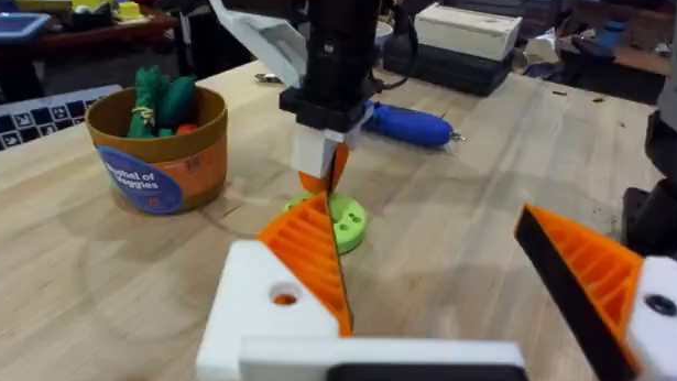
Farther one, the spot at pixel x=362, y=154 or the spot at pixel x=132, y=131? The spot at pixel x=362, y=154.
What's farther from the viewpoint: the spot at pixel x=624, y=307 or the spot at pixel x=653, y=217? The spot at pixel x=653, y=217.
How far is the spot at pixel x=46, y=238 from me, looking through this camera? Approximately 391 mm.
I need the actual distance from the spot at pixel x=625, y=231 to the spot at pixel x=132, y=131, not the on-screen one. Approximately 553 mm.
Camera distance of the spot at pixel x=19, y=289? Approximately 340 mm.
